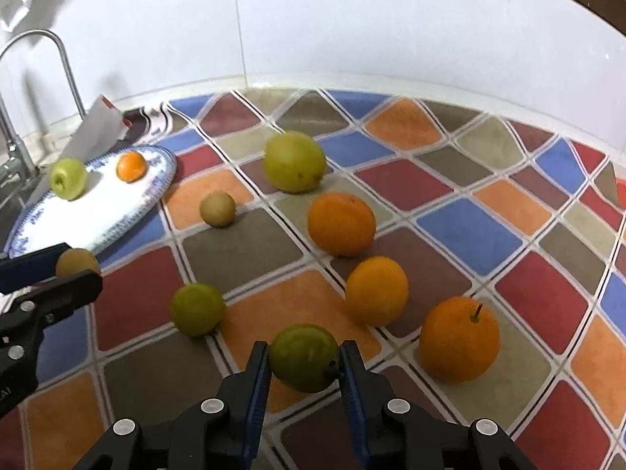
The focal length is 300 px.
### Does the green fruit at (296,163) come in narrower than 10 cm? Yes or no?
Yes.

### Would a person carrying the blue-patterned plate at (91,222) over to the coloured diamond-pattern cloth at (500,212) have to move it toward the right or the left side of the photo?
right

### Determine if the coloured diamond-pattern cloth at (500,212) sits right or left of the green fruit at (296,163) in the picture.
right

